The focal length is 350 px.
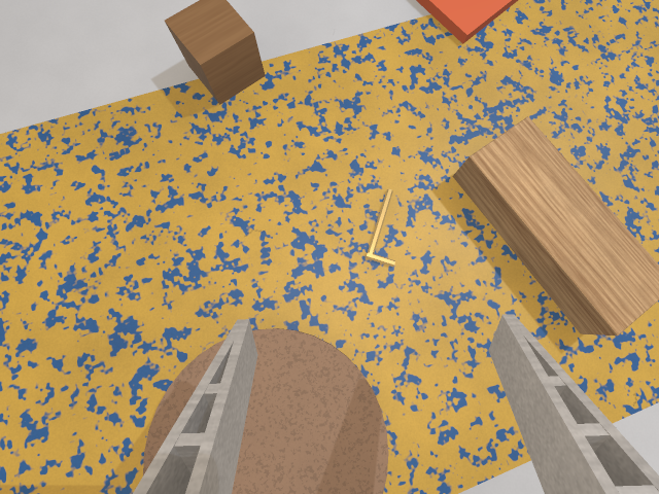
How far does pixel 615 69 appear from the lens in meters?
0.183

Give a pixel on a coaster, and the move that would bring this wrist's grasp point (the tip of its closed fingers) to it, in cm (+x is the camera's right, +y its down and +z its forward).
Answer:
[295,419], offset (-2.7, 4.5, 4.5)

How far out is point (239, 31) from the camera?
0.502 ft

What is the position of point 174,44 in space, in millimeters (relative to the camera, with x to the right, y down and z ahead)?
(-80, -105, 184)

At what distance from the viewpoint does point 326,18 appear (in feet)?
0.619

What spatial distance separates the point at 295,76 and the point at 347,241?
9.1 centimetres

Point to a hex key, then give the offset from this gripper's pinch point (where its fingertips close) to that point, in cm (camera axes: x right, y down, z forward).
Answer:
(378, 232), offset (1.0, -3.2, 6.3)

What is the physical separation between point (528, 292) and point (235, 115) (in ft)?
0.538

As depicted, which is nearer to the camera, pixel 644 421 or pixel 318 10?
pixel 644 421

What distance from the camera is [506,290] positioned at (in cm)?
15.7

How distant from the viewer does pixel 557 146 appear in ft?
0.567

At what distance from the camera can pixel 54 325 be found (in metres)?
0.153

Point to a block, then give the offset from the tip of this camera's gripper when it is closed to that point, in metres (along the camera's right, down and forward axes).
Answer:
(562, 232), offset (0.084, -0.031, 0.044)

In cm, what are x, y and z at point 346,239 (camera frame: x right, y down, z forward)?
(0.8, -0.4, 16.2)

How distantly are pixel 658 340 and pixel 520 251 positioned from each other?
2.93 inches

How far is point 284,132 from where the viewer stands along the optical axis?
173 millimetres

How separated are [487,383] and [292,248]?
0.104 meters

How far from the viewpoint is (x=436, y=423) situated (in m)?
0.145
